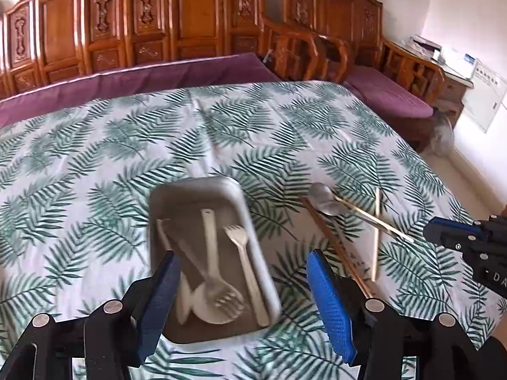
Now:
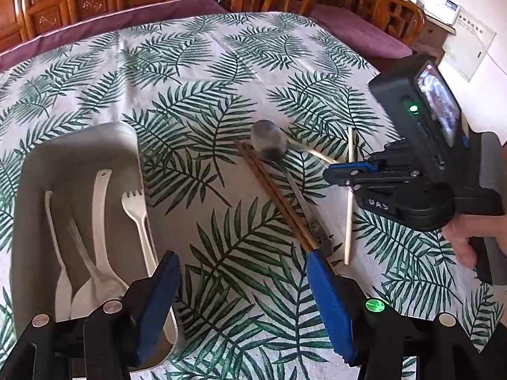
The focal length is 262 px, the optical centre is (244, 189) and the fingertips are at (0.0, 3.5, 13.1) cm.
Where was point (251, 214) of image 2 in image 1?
[312, 246]
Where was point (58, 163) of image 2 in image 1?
[169, 200]
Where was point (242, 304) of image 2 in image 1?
[307, 303]
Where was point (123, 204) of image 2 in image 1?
[227, 234]
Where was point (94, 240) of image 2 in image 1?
[208, 256]
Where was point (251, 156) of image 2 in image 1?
[311, 208]
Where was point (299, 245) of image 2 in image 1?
[342, 267]
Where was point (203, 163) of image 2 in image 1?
[277, 210]
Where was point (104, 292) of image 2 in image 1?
[213, 292]
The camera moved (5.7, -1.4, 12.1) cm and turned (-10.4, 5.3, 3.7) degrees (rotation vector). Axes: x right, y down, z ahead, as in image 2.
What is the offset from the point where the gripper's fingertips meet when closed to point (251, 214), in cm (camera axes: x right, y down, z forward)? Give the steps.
Same point in image 1: (312, 246)
Lens distortion: too large to triangulate
Estimated depth ≈ 24.5 cm
Right of the camera = (x - centre x) · depth / focal length = (251 - 244) · 24.5 / 262 = 0.7 cm
Down from the camera = (y - centre y) · depth / focal length = (214 - 189) · 24.5 / 262 = 2.3 cm
Offset = (right, down, depth) - fingertips = (0.7, 2.3, 24.5) - (0.0, 3.5, 13.1) = (0.7, -1.2, 11.4) cm
If I closed now, would that point be between the fingertips? no
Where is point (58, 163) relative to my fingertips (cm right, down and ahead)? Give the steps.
Same point in image 1: (169, 200)
Lens distortion: too large to triangulate
Estimated depth ≈ 21.9 cm
Right of the camera ≈ -19.1 cm
Down from the camera ≈ -2.7 cm
Offset = (right, down, depth) - fingertips = (-19.1, -2.7, 21.9) - (0.0, 3.5, 13.1) = (-19.1, -6.2, 8.8) cm
If I closed now, would that point be between the fingertips? no
